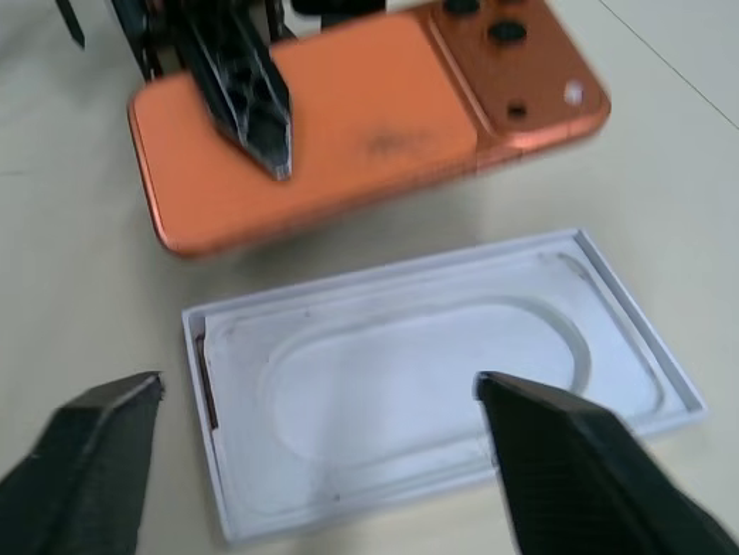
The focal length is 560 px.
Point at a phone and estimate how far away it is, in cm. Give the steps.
Pixel: (425, 95)
Endpoints: (143, 180), (576, 51)
Span in pixels = sqrt((576 - 143)^2 + (180 - 51)^2) = 452 px
True span: about 15.2 cm
Depth = focal length * true span / span in pixels = 560 * 15.2 / 452 = 18.8 cm
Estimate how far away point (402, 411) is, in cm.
21.2
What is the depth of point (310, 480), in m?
0.201
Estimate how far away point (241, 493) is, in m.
0.201
